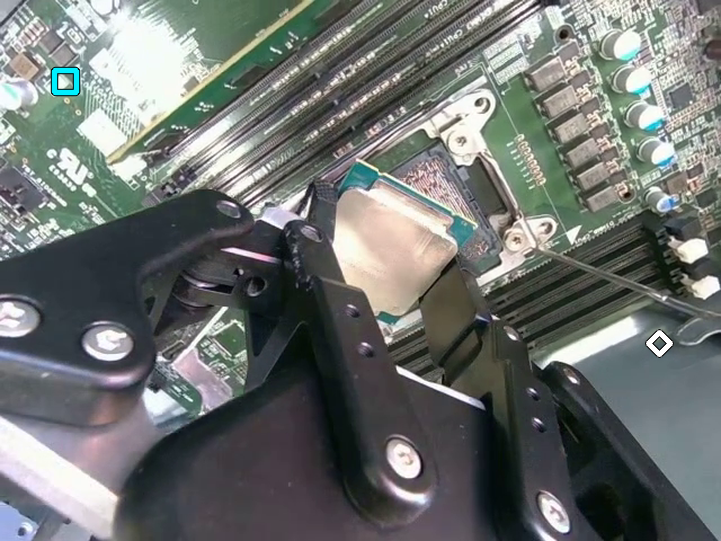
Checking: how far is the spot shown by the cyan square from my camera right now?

approx. 14.8 centimetres

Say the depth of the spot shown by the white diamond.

approx. 18.7 centimetres

